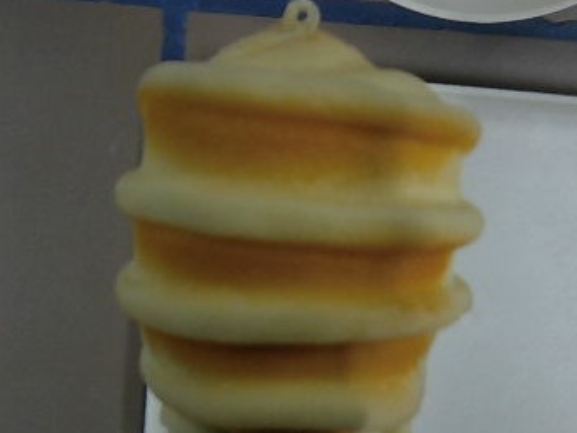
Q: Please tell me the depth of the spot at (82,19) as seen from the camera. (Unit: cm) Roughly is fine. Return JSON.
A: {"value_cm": 32}
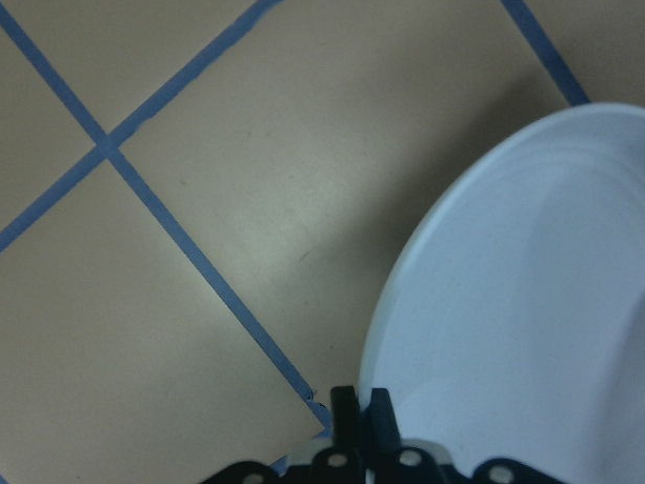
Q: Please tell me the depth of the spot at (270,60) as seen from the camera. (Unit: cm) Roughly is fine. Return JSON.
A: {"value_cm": 28}
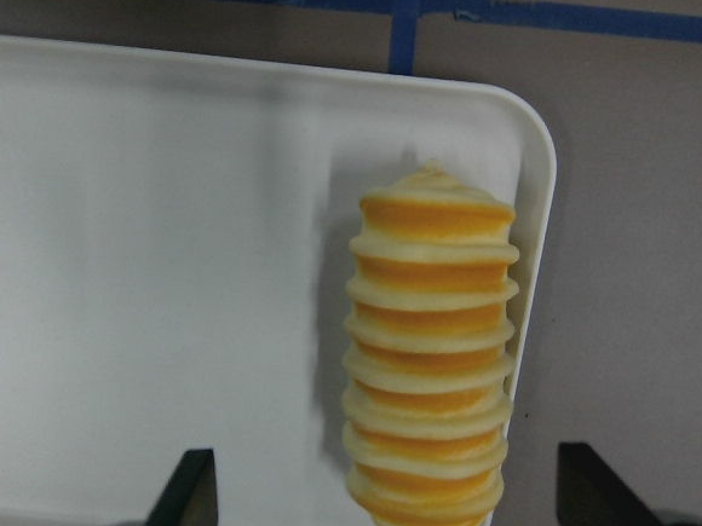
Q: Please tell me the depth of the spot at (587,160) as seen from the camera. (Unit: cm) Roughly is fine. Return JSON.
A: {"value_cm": 23}
